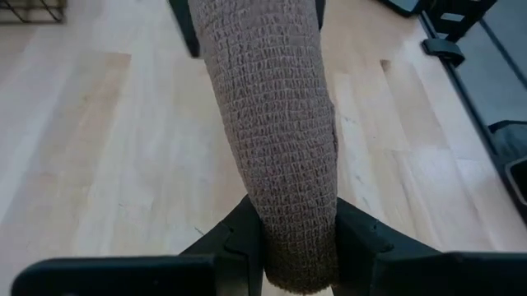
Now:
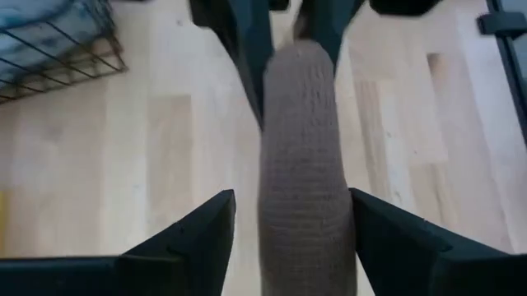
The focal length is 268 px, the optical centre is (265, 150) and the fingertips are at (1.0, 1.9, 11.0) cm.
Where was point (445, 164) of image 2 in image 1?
[407, 153]
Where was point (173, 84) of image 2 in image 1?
[114, 42]
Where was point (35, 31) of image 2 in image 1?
out of view
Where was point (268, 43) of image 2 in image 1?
out of view
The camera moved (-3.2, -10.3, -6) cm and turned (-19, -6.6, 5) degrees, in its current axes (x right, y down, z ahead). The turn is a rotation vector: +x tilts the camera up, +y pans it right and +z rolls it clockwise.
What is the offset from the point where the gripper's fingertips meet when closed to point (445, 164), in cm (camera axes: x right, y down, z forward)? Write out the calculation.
In image 1: (407, 153)
Lens distortion: small
With the camera's turn undone = (407, 153) rotated by (19, 6.6, -5) degrees = (456, 42)
Parallax in y = 42 - 164 = -122 px
Pixels from centre = 42 - 150 = -108 px
Depth = (focal length · move down - pixels from centre · move ahead) / parallax = (268 · (-10.3) - (-108) · (-6)) / (-122) = (-2760.4 - 648) / (-122) = -3408.4 / (-122) = 27.9 cm
Right of the camera ≈ 18.9 cm
Down from the camera ≈ 1.5 cm
From the fingertips = (right, down, depth) - fingertips = (18.9, 1.5, 27.9) - (1.0, 1.9, 11.0) = (17.9, -0.4, 16.9) cm
Between the fingers? no
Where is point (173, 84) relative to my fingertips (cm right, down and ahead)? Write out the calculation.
In image 1: (114, 42)
Lens distortion: small
With the camera's turn undone = (114, 42) rotated by (19, 6.6, -5) degrees = (113, -54)
Parallax in y = -54 - 84 = -138 px
Pixels from centre = -54 - 150 = -204 px
Depth = (focal length · move down - pixels from centre · move ahead) / parallax = (268 · (-10.3) - (-204) · (-6)) / (-138) = (-2760.4 - 1224) / (-138) = -3984.4 / (-138) = 28.9 cm
Right of the camera ≈ -10.0 cm
Down from the camera ≈ -7.2 cm
From the fingertips = (right, down, depth) - fingertips = (-10.0, -7.2, 28.9) - (1.0, 1.9, 11.0) = (-11.0, -9.1, 17.9) cm
Between the fingers? no
